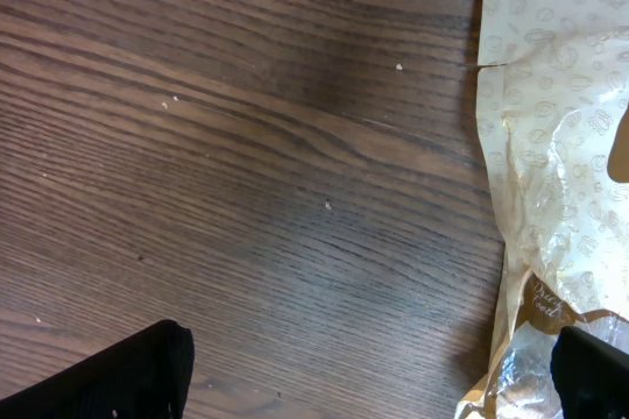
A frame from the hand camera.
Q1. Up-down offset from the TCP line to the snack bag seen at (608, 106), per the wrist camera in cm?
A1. 5.1 centimetres up

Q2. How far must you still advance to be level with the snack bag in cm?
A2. Approximately 4.3 centimetres

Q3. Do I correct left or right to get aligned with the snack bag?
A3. Right

